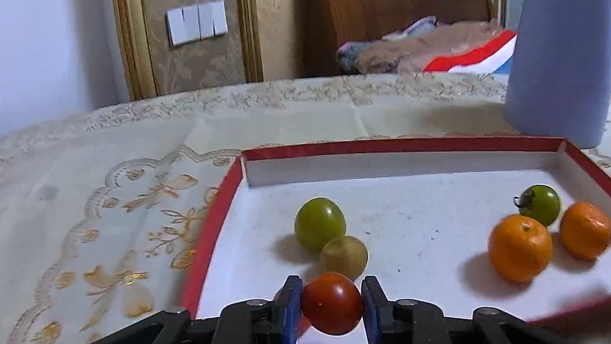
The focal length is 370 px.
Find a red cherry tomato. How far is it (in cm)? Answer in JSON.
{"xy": [330, 299], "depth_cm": 13.3}
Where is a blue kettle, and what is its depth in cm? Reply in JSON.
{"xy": [567, 68], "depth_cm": 34.8}
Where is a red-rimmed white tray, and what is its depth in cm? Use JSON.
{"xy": [424, 204], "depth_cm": 28.6}
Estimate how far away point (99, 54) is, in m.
0.733
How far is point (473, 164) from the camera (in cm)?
32.0
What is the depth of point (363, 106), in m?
0.481
